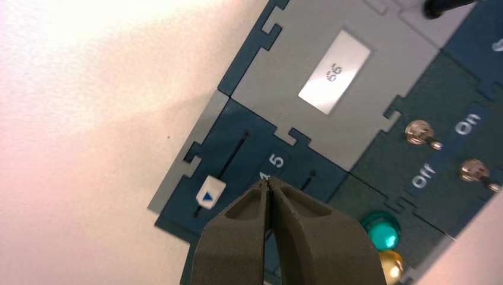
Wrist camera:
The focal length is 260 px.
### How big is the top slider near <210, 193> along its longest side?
About 22 mm

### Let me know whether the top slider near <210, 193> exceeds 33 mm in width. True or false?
False

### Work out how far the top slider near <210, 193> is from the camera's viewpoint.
About 169 mm

